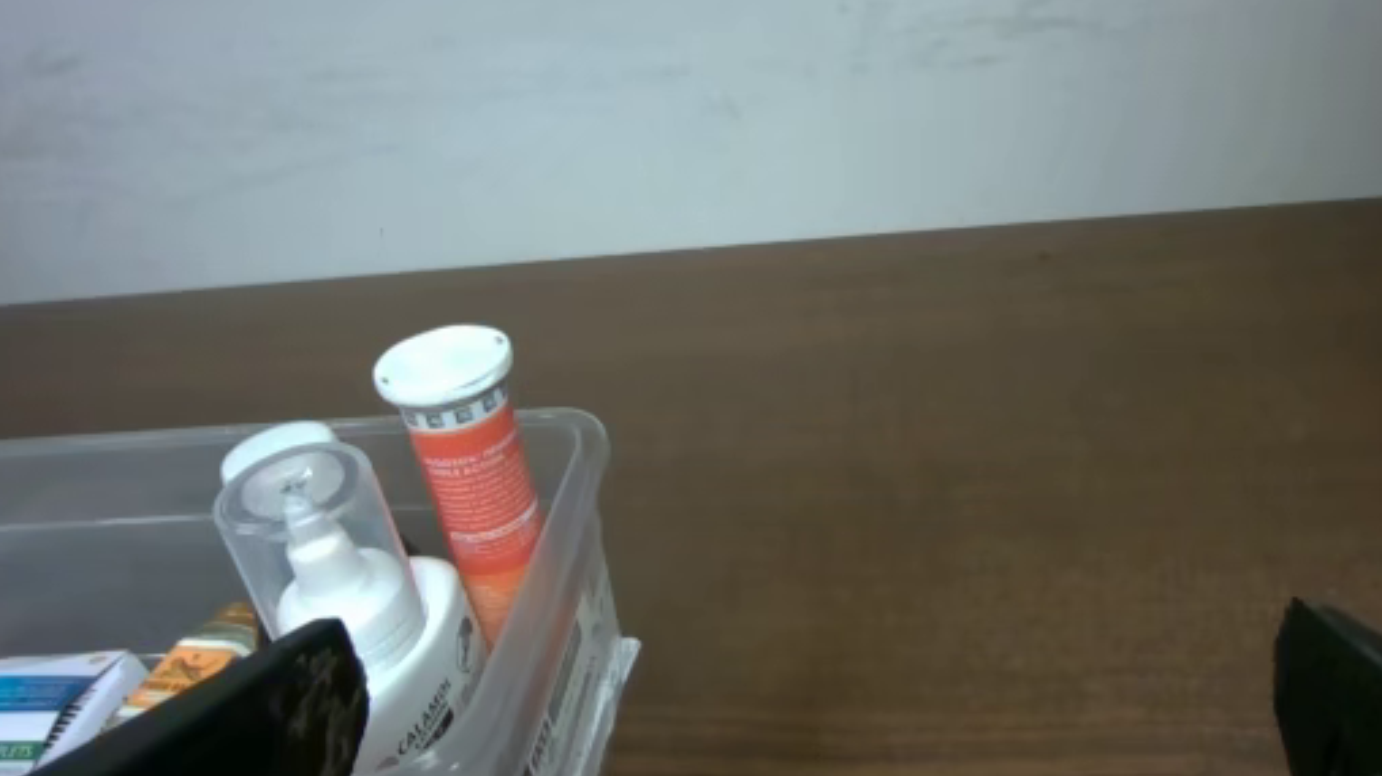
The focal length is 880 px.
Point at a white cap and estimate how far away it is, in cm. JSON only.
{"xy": [443, 364], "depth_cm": 22.6}
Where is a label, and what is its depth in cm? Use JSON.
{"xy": [468, 440], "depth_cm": 22.7}
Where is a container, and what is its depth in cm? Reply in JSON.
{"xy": [74, 560], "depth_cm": 31.3}
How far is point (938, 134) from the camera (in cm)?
58.6
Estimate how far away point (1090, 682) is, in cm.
28.8
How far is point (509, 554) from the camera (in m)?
0.247
